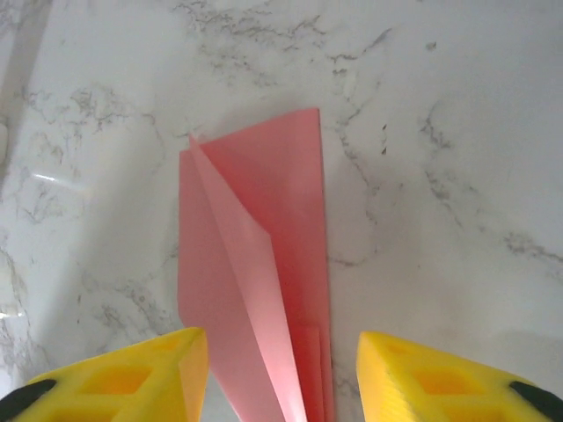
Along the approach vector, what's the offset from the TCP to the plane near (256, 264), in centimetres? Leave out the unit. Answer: 7.7
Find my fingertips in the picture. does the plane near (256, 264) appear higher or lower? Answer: higher
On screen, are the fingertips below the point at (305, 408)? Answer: no
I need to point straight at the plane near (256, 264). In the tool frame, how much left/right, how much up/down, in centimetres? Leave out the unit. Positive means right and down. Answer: [-1.4, 2.3]
